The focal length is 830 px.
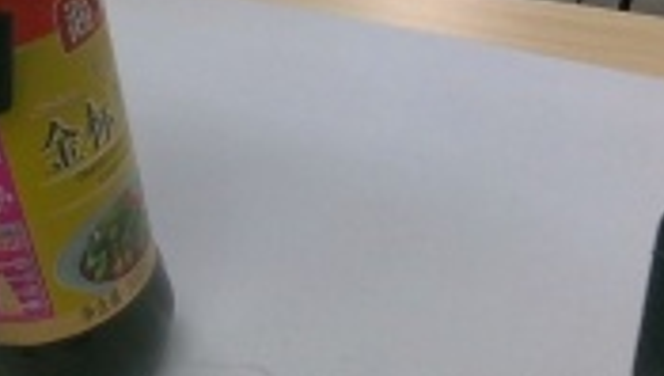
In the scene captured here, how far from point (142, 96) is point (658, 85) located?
8.70 inches

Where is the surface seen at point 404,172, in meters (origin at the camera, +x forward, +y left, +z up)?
(0.323, -0.026, 0.006)

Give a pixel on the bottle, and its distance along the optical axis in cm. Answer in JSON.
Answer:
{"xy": [24, 172], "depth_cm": 17.6}

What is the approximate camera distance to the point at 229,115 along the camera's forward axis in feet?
1.191

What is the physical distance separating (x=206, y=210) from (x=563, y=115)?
5.88 inches

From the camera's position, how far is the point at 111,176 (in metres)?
0.196

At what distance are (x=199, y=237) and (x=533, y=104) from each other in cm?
15.3

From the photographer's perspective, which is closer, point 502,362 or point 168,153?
point 502,362

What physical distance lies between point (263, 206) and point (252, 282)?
0.041 meters

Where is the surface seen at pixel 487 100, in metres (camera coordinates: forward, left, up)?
(0.362, -0.063, 0.037)

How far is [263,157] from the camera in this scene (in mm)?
334

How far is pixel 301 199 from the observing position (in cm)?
31.2

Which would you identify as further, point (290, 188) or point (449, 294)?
point (290, 188)

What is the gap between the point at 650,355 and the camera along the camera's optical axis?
0.326 feet

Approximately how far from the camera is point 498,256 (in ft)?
0.928

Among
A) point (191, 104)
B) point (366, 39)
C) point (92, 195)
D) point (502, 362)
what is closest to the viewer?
point (92, 195)

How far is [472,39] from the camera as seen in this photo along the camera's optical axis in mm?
447

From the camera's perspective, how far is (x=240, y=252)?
287 mm
